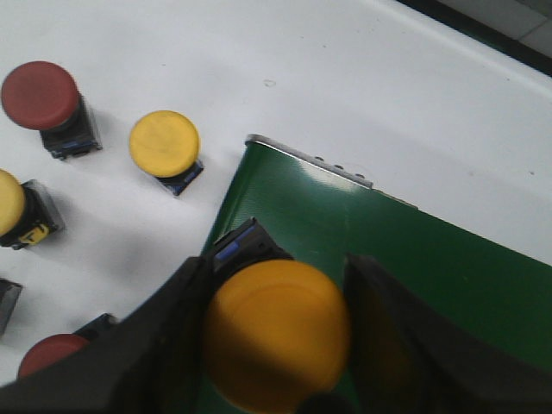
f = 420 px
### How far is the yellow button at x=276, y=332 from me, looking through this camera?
about 10.3 cm

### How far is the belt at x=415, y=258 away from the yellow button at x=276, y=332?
about 17.2 cm

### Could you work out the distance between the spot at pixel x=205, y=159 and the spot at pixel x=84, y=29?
about 13.1 cm

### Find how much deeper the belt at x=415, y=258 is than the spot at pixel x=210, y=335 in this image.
about 14.7 cm

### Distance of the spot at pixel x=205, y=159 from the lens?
about 31.3 cm

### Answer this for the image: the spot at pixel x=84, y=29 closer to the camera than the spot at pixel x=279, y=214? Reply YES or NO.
NO

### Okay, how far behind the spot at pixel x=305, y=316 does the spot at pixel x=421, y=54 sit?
about 25.6 cm

